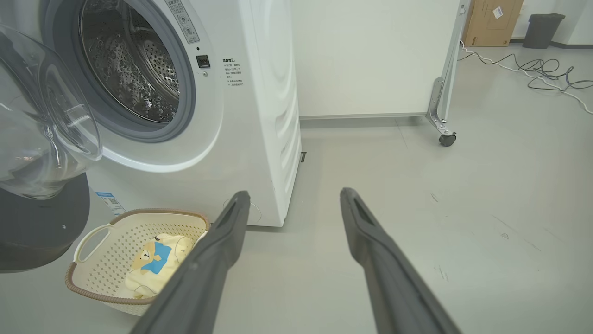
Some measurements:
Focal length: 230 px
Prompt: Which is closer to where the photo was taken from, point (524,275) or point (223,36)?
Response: point (223,36)

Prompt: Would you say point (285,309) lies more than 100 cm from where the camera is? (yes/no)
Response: no

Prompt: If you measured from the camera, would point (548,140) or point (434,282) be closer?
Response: point (434,282)

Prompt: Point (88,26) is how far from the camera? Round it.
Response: 50 cm

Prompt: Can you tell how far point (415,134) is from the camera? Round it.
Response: 105 cm

